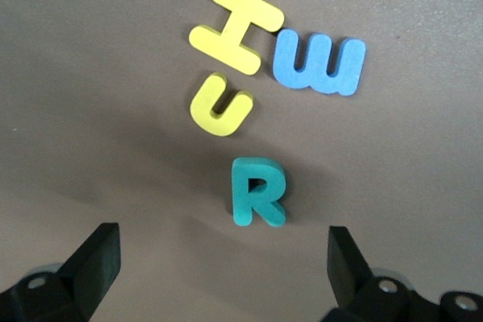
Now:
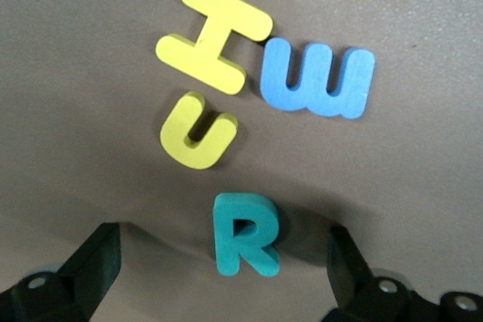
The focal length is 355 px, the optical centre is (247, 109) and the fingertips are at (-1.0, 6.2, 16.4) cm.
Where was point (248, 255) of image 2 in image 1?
[260, 208]
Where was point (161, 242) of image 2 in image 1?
[187, 197]
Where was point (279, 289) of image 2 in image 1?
[284, 237]
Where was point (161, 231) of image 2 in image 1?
[187, 187]
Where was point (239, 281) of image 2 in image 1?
[251, 230]
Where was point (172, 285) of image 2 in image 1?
[195, 234]
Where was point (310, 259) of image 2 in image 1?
[310, 213]
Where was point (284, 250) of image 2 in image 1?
[289, 205]
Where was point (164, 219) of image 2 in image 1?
[190, 178]
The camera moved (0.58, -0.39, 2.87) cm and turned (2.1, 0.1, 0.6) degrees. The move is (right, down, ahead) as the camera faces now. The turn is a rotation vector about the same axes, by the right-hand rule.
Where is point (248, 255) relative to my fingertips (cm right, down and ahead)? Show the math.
Match in image 1: (260, 208)
Lens distortion: small
With the camera's turn undone = (260, 208) rotated by (-2.1, -0.1, -0.6) degrees = (261, 222)
Disparity in y = 222 - 255 = -33 px
Pixels from centre = 222 - 109 = 113 px
Depth = (focal length × move down - pixels from centre × move ahead) / disparity = (355 × (-0.39) - 113 × 2.87) / (-33) = (-138.45 - 324.31) / (-33) = -462.76 / (-33) = 14.0 cm
Right of the camera = (x - centre x) × depth / focal length = (248 - 247) × 14.0 / 355 = 0.0 cm
Down from the camera = (y - centre y) × depth / focal length = (255 - 109) × 14.0 / 355 = 5.8 cm
From the fingertips = (right, down, depth) - fingertips = (0.0, 5.8, 14.0) - (-1.0, 6.2, 16.4) = (1.0, -0.4, -2.4) cm
Between the fingers? yes
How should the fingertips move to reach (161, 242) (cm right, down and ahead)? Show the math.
Match in image 1: (187, 197)
Lens distortion: small
With the camera's turn undone = (187, 197) rotated by (-2.1, -0.1, -0.6) degrees = (187, 212)
Disparity in y = 212 - 242 = -30 px
Pixels from centre = 212 - 109 = 103 px
Depth = (focal length × move down - pixels from centre × move ahead) / disparity = (355 × (-0.39) - 103 × 2.87) / (-30) = (-138.45 - 295.61) / (-30) = -434.06 / (-30) = 14.5 cm
Right of the camera = (x - centre x) × depth / focal length = (161 - 247) × 14.5 / 355 = -3.5 cm
Down from the camera = (y - centre y) × depth / focal length = (242 - 109) × 14.5 / 355 = 5.4 cm
From the fingertips = (right, down, depth) - fingertips = (-3.5, 5.4, 14.5) - (-1.0, 6.2, 16.4) = (-2.5, -0.8, -1.9) cm
Between the fingers? maybe
